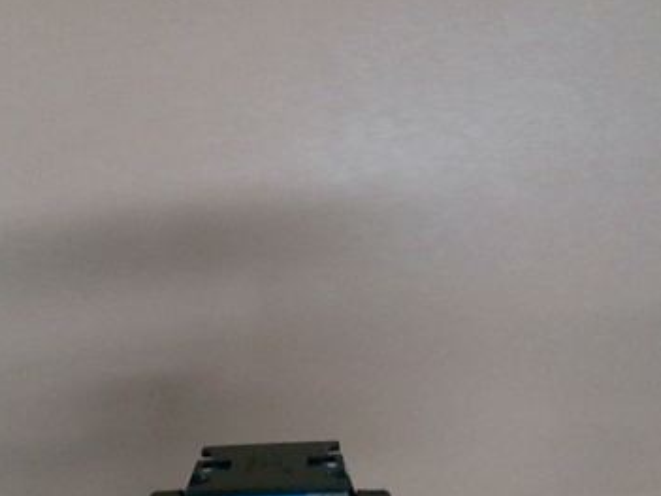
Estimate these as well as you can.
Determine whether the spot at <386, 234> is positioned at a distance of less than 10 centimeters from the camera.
no
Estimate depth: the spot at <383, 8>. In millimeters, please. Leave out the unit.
300
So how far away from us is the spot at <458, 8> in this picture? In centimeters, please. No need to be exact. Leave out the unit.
30
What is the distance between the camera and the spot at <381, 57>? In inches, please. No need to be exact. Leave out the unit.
12
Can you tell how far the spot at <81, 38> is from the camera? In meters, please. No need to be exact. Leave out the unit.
0.30
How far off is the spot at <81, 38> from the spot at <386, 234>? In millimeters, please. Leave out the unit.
149
